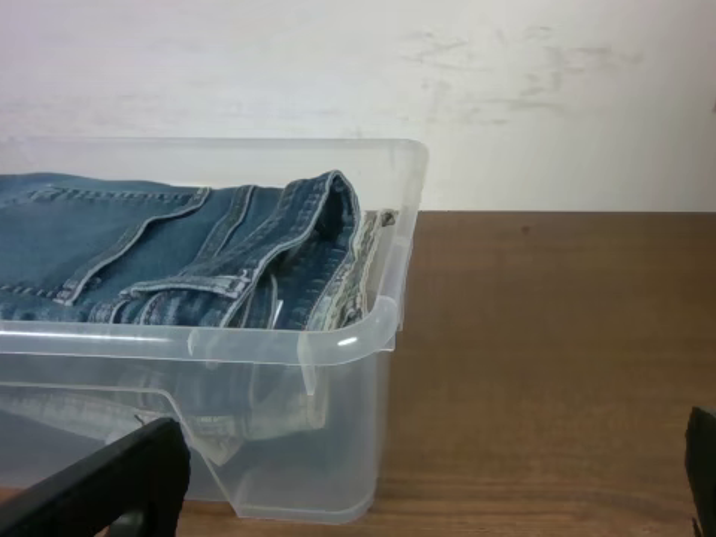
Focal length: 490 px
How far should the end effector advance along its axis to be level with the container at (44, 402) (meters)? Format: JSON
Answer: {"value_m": 0.109}
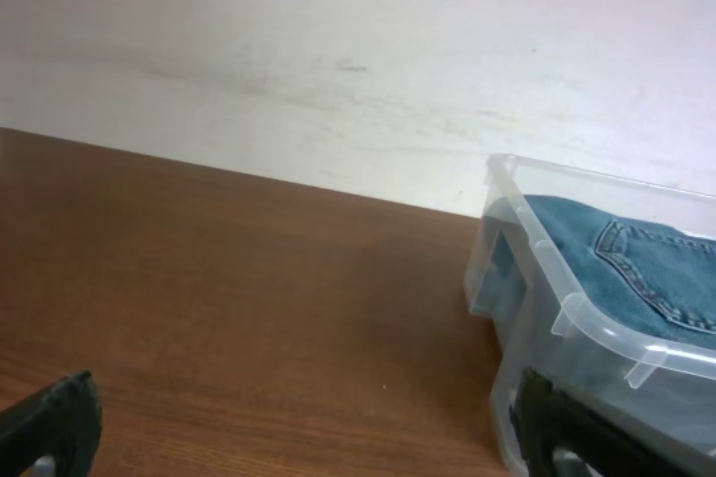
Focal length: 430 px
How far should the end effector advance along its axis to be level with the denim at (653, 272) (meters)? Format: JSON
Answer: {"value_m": 0.196}
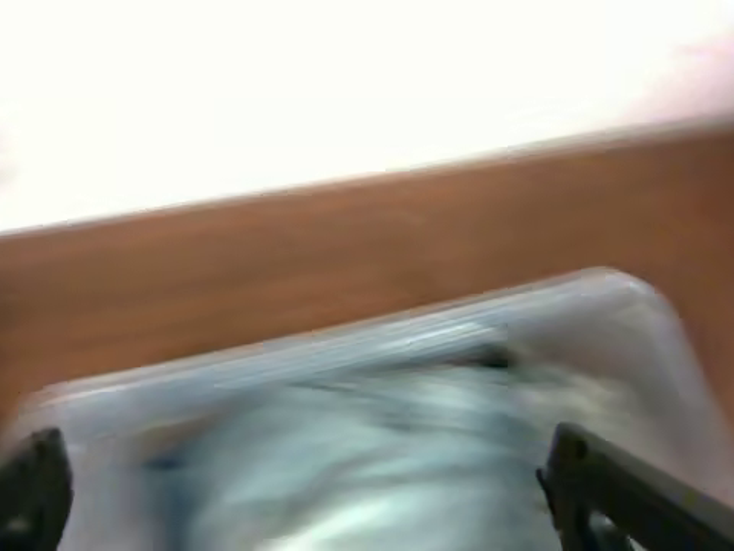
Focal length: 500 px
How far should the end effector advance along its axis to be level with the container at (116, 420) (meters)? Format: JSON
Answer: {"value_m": 0.214}
